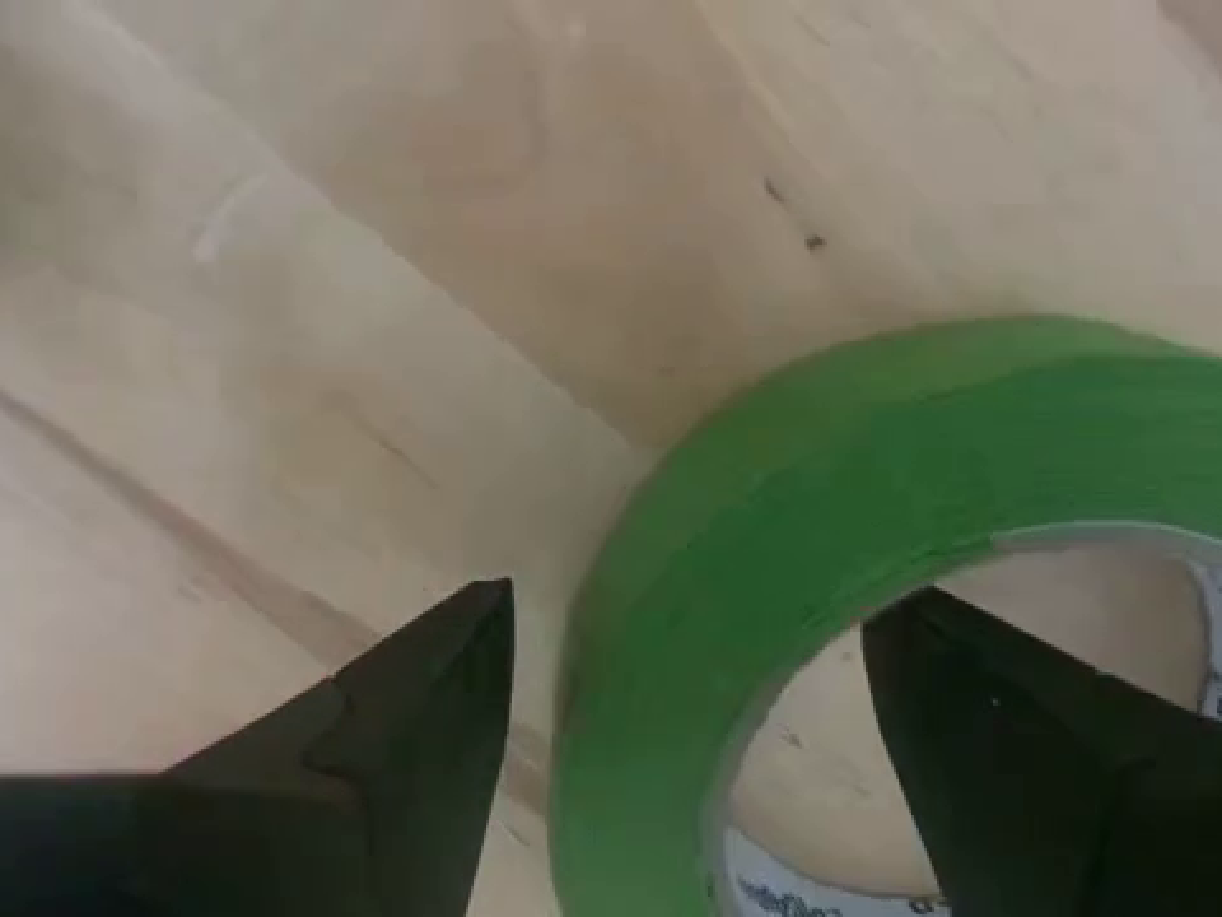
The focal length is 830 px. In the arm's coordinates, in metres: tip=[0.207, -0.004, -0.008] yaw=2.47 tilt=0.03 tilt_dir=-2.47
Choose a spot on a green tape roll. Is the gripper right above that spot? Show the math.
Green tape roll: pixel (950, 441)
Spot straight below the gripper: (699, 603)
Error right in the picture ≈ 0.023 m
Error up in the picture ≈ 0.027 m
Picture right, in the arm's axes = (cos(yaw), sin(yaw)) = (cos(2.47), sin(2.47)) = (-0.783, 0.622)
Picture up, in the arm's axes = (-sin(yaw), cos(yaw)) = (-0.622, -0.783)
Move = error right × picture right + error up × picture up = 0.023 × (-0.783, 0.622) + 0.027 × (-0.622, -0.783) = (-0.035, -0.007) m
Goal = tip + move = (0.207, -0.004) + (-0.035, -0.007) = (0.172, -0.011) m
Length of the move = √((-0.035)² + (-0.007)²) = 0.036 m
Lined up (within 0.02 m)? 0.036 ≥ 0.02, so no
